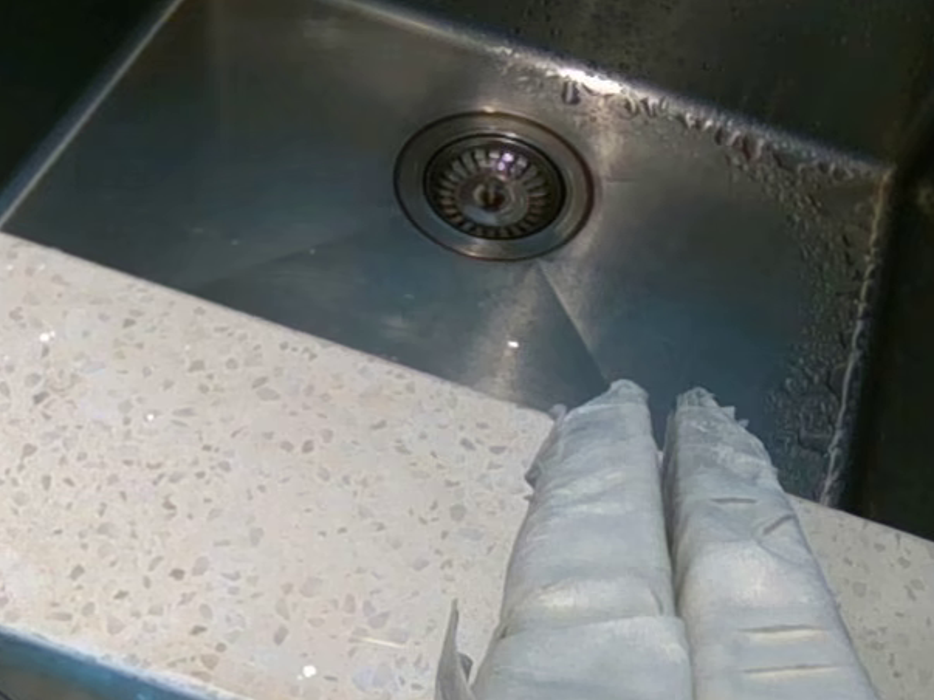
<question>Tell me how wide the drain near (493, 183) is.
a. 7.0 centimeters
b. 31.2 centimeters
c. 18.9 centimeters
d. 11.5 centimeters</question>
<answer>d. 11.5 centimeters</answer>
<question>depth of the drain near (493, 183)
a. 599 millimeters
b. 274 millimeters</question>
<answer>a. 599 millimeters</answer>
